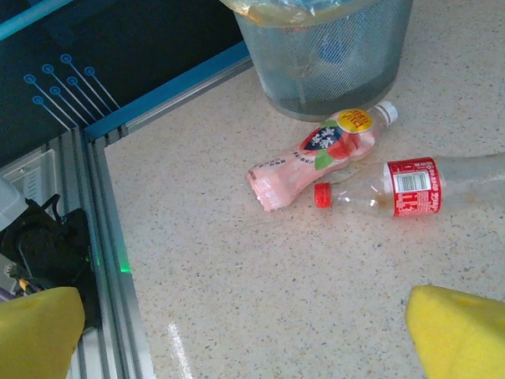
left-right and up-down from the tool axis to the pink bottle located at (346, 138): Right: 12.6cm and down: 5.4cm
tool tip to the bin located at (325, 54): 35.4cm
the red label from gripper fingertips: 30.6cm
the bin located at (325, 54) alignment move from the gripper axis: Right: 9.8cm and up: 3.7cm
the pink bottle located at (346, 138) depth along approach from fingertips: 30.4cm
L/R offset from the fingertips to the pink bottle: Right: 12.6cm
